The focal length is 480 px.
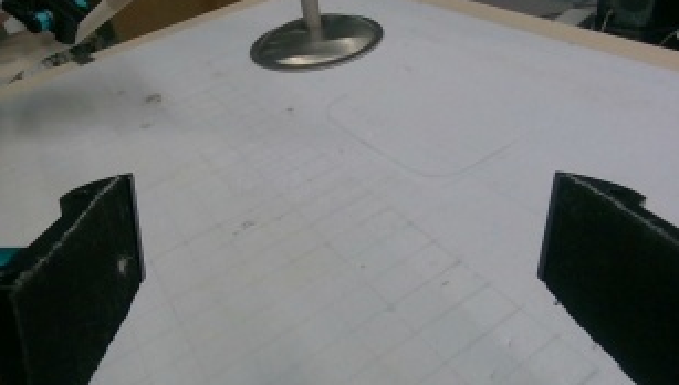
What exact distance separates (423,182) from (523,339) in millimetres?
122

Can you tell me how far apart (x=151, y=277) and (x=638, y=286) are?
0.259 meters

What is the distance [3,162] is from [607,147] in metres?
0.489

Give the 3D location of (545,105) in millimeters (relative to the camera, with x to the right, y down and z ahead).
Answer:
(153, -66, 375)

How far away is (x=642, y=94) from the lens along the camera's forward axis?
14.65 inches

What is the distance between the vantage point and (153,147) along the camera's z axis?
399 mm

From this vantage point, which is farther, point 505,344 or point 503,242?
point 503,242

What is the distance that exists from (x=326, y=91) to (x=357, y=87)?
2.8 cm

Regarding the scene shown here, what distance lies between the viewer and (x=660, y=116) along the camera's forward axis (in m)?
0.348

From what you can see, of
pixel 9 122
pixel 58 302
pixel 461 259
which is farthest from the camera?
pixel 9 122

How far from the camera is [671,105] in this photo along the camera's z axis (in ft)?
1.174

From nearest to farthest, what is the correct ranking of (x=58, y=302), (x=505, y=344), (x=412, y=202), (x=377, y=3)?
(x=58, y=302) < (x=505, y=344) < (x=412, y=202) < (x=377, y=3)

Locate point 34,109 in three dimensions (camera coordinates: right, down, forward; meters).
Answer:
(-0.339, -0.092, 0.498)

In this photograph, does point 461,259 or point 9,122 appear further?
point 9,122

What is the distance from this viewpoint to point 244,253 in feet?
0.942

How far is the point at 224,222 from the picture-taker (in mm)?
312

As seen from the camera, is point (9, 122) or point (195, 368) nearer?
point (195, 368)

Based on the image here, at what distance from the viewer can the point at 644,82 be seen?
385mm

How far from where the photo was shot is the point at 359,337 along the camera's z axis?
0.235m

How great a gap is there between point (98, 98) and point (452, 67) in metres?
0.366

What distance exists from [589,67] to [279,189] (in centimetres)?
27.7

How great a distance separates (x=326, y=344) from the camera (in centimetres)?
23.4

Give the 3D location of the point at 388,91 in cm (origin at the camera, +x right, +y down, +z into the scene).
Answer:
(4.1, -8.8, 42.3)
